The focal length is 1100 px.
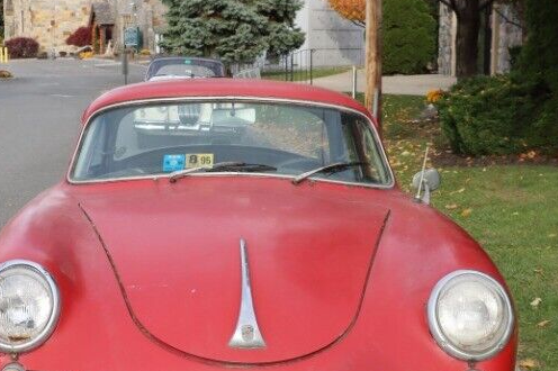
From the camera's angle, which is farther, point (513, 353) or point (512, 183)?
point (512, 183)

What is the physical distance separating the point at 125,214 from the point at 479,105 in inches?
435

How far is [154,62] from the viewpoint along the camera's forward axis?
70.8 ft

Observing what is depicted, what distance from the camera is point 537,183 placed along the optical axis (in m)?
12.4

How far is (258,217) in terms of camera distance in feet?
14.1

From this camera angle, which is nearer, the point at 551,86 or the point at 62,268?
the point at 62,268

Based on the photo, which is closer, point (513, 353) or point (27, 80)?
point (513, 353)

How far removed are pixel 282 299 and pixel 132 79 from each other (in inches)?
1485

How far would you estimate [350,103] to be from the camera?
544cm

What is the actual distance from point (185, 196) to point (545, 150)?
10.8 meters

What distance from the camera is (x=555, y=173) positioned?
42.4ft

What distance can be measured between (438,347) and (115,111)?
2.17 meters

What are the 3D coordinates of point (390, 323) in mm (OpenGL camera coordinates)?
(384, -474, -3786)

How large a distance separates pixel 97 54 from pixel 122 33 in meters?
9.00

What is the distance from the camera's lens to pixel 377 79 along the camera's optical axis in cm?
1628

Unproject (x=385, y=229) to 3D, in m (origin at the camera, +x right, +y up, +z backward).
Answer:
(0.41, -0.17, -4.31)

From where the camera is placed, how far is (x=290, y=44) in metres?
37.9

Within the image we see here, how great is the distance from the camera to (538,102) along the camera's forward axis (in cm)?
1494

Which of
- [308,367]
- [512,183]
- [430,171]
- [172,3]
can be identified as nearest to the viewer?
[308,367]

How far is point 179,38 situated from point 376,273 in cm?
3398

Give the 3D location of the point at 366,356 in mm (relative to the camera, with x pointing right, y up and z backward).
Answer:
(291, -575, -3683)

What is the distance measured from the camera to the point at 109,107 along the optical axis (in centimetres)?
522

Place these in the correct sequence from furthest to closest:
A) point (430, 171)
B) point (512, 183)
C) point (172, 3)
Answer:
point (172, 3) → point (512, 183) → point (430, 171)
